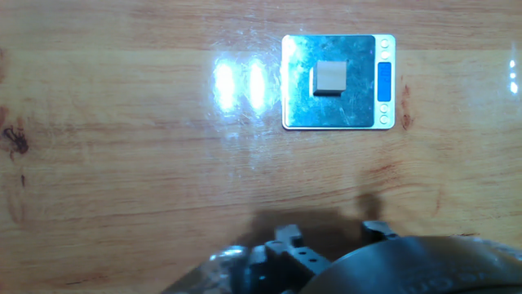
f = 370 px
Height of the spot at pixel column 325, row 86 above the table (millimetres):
45
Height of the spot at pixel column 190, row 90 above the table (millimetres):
0
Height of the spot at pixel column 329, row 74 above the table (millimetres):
46
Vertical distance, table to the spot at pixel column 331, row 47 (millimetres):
18
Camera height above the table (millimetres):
427
